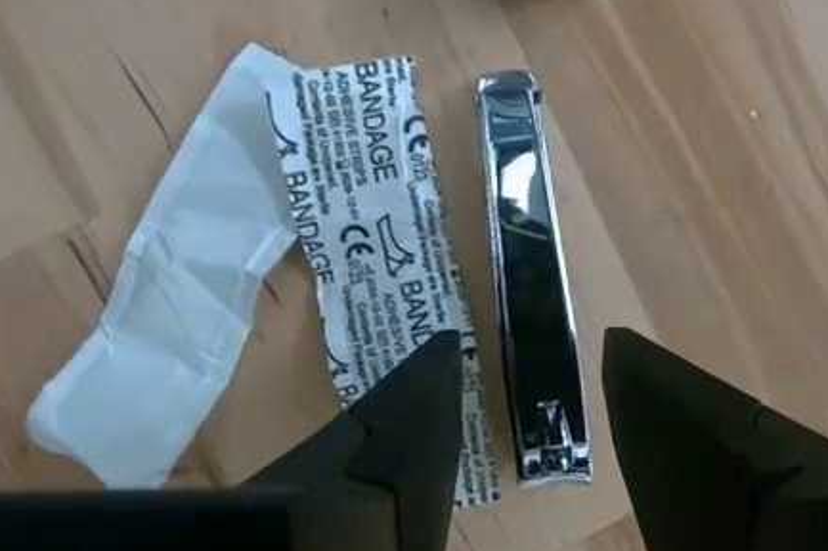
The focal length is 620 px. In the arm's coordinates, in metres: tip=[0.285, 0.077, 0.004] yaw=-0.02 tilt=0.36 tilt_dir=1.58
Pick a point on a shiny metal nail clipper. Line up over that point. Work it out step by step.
Shiny metal nail clipper: at (522, 224)
Where the gripper would land: (538, 342)
Gap right in the image ≈ -0.002 m
Gap up in the image ≈ 0.022 m
Image right, in the arm's axes = (cos(yaw), sin(yaw)) = (cos(-0.02), sin(-0.02)) = (1.000, -0.020)
Image up, in the arm's axes = (-sin(yaw), cos(yaw)) = (0.020, 1.000)
Move = gap right * image right + gap up * image up = -0.002 * (1.000, -0.020) + 0.022 * (0.020, 1.000) = (-0.002, 0.022) m
Target = tip + move = (0.285, 0.077) + (-0.002, 0.022) = (0.283, 0.099) m
Distance to move = sqrt((-0.002)^2 + 0.022^2) = 0.022 m
Lined up before the move (within 0.02 m)? 0.022 >= 0.02, so no
